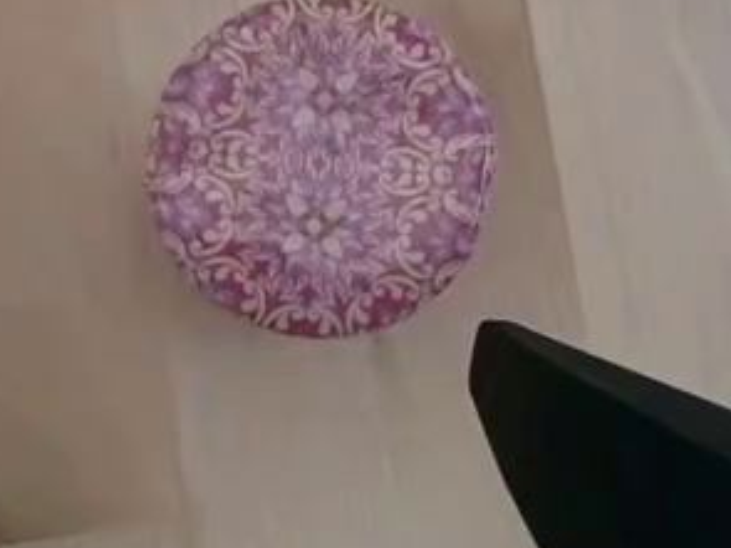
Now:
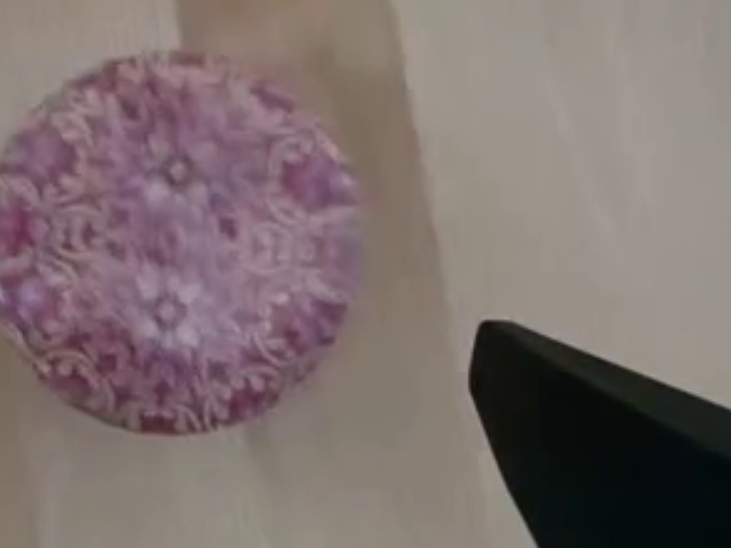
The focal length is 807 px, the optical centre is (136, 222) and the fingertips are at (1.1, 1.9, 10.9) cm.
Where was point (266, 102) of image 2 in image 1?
[405, 40]
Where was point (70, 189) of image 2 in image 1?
[227, 116]
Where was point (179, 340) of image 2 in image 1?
[325, 252]
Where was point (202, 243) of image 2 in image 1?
[345, 165]
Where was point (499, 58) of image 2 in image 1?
[625, 7]
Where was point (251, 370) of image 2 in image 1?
[390, 280]
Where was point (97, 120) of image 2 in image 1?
[252, 55]
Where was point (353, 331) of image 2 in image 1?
[484, 248]
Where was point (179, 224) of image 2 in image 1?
[325, 148]
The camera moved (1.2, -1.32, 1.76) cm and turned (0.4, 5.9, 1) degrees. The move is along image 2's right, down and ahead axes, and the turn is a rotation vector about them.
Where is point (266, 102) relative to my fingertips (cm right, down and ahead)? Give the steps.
Match in image 1: (405, 40)
Lens distortion: small
Corrected for the turn = (405, 40) rotated by (-0.4, -5.9, -1) degrees = (312, 47)
Shift in y = 47 - 102 = -55 px
Pixels from centre = 47 - 222 = -175 px
Depth = (focal length * move down - pixels from centre * move ahead) / shift = (807 * (-1.32) - (-175) * 1.76) / (-55) = (-1065.24 - (-308)) / (-55) = -757.24 / (-55) = 13.8 cm
Right of the camera = (x - centre x) * depth / focal length = (266 - 136) * 13.8 / 807 = 2.2 cm
Down from the camera = (y - centre y) * depth / focal length = (102 - 222) * 13.8 / 807 = -2.1 cm
Offset = (right, down, depth) - fingertips = (2.2, -2.1, 13.8) - (1.1, 1.9, 10.9) = (1.1, -4.0, 2.9) cm
Is that point where the fingertips would close? no
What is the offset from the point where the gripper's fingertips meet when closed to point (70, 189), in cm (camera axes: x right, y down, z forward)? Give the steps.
Match in image 1: (227, 116)
Lens distortion: small
Corrected for the turn = (227, 116) rotated by (-0.4, -5.9, -1) degrees = (142, 122)
Shift in x = 142 - 70 = 72 px
Pixels from centre = 142 - 136 = 6 px
Depth = (focal length * move right - pixels from centre * move ahead) / shift = (807 * 1.2 - 6 * 1.76) / 72 = (968.4 - 10.56) / 72 = 957.84 / 72 = 13.3 cm
Right of the camera = (x - centre x) * depth / focal length = (70 - 136) * 13.3 / 807 = -1.1 cm
Down from the camera = (y - centre y) * depth / focal length = (189 - 222) * 13.3 / 807 = -0.5 cm
Offset = (right, down, depth) - fingertips = (-1.1, -0.5, 13.3) - (1.1, 1.9, 10.9) = (-2.2, -2.4, 2.4) cm
Is that point where the fingertips would close? no
